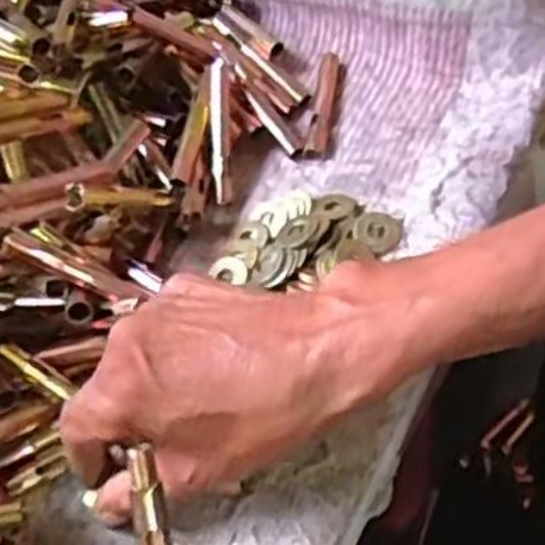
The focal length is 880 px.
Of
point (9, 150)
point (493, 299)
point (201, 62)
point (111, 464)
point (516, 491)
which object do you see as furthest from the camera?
point (516, 491)

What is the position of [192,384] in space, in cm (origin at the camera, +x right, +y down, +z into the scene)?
(-2.9, 4.1, 33.9)

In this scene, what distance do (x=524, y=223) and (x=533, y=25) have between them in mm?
227

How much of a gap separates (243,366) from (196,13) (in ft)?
1.067

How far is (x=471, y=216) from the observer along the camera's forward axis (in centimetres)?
47.2

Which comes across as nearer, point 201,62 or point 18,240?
point 18,240

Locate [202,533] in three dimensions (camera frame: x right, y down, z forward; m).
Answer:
(-0.030, 0.111, 0.396)

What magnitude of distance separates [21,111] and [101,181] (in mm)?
55

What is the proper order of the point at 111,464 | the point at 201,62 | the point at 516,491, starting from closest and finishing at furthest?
the point at 111,464
the point at 201,62
the point at 516,491

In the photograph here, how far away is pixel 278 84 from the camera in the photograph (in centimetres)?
55.2

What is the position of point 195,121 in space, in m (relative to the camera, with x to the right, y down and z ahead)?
(-0.045, -0.090, 0.518)

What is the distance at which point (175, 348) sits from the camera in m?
0.346

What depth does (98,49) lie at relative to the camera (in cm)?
51.6

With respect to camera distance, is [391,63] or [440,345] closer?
[440,345]

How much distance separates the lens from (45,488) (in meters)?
0.424

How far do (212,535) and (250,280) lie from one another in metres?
0.134

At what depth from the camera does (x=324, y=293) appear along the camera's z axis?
35.6cm

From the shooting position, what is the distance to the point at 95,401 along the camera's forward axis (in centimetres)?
34.4

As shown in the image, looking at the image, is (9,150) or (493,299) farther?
(9,150)

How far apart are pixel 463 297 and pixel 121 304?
174 mm

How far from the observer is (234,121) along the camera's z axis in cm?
52.9

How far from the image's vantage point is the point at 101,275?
43.9 cm

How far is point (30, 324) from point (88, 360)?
0.143 feet
